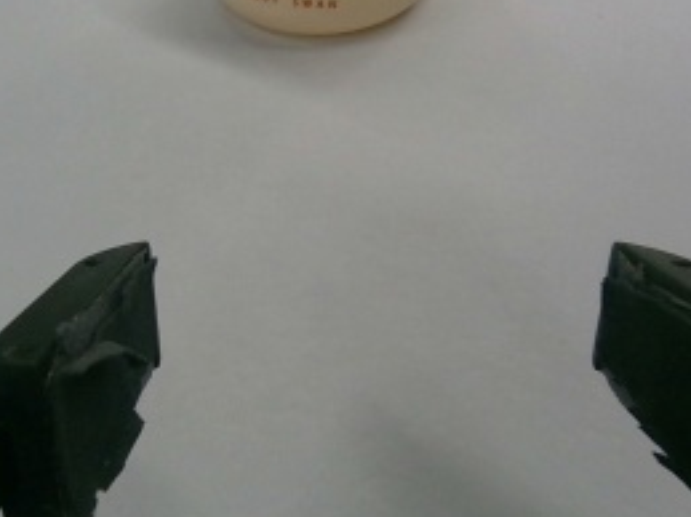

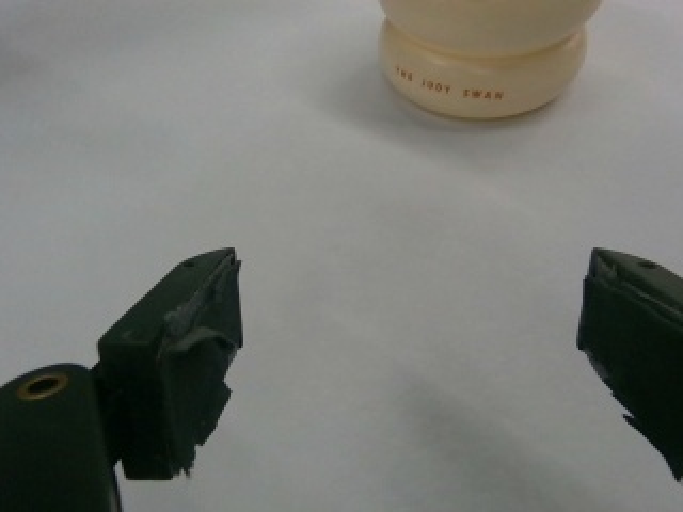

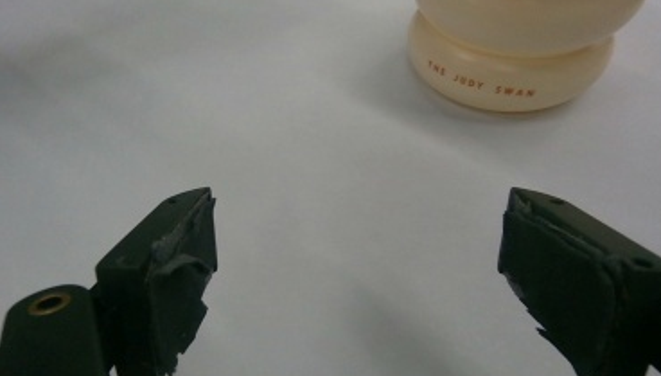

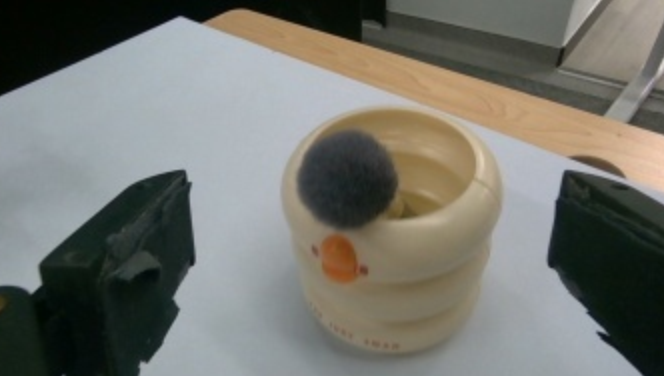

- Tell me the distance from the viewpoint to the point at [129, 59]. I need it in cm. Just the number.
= 52.0
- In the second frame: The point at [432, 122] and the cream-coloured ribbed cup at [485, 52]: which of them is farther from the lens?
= point at [432, 122]
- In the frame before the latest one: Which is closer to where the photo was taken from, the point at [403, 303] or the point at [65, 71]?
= point at [403, 303]
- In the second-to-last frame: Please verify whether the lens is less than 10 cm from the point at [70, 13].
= no
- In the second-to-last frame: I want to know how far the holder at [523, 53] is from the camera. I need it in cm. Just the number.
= 17.4
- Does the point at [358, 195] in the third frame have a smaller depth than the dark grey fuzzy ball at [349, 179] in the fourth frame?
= no
